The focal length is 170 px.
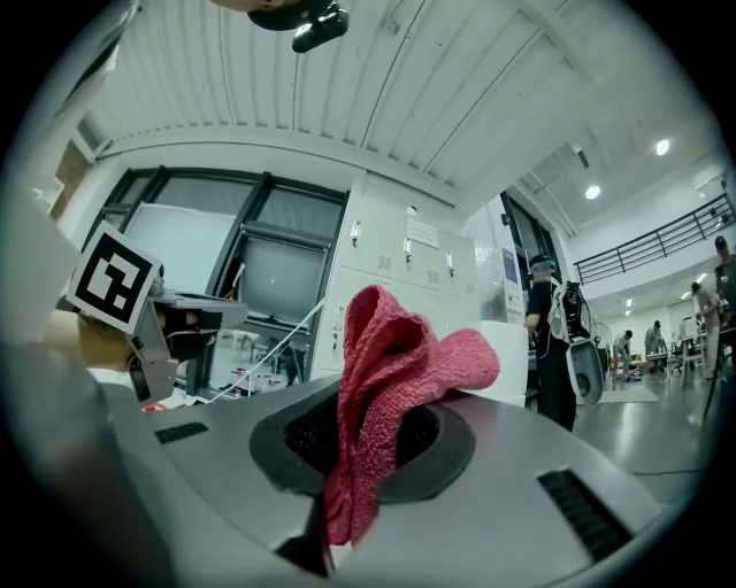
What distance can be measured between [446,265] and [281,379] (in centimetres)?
168.7

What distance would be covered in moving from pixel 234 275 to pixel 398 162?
2.024 metres

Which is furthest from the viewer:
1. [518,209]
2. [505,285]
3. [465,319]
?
[518,209]

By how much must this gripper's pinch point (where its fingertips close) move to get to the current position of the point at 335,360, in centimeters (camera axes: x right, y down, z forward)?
(-12.8, 23.1, 55.8)

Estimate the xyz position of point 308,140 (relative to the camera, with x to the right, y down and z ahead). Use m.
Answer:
(-0.611, -1.530, 1.386)

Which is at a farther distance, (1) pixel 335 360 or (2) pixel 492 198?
(2) pixel 492 198

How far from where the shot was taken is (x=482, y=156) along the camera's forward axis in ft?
4.324

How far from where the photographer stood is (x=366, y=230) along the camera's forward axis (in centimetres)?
86.3

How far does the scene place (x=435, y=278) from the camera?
91.8 centimetres

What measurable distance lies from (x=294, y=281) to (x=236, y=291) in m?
0.582

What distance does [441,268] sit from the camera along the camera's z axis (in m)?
0.950

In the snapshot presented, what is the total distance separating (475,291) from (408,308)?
522 millimetres

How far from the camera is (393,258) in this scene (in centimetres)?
86.7

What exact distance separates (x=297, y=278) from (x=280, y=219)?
2.319 feet

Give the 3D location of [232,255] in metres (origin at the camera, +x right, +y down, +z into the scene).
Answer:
(-1.184, -0.302, 1.266)

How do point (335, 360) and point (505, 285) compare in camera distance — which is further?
point (505, 285)

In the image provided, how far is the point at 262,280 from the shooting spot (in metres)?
1.479

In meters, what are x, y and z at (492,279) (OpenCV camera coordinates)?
(0.991, -0.083, 1.204)

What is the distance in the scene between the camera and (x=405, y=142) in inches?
55.27

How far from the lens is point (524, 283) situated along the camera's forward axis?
2.519 metres

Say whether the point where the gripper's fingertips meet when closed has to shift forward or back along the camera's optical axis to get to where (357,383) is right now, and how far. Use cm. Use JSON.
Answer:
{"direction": "back", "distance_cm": 3.3}

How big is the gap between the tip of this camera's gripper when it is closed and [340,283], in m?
0.662

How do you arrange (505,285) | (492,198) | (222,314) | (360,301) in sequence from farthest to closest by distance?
(492,198), (505,285), (222,314), (360,301)

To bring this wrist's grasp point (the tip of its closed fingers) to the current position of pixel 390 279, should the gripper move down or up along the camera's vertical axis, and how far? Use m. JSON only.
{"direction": "up", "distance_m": 0.104}

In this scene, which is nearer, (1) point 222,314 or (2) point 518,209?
(1) point 222,314

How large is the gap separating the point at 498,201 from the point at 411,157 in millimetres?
1921

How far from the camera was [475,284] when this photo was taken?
101.2 cm
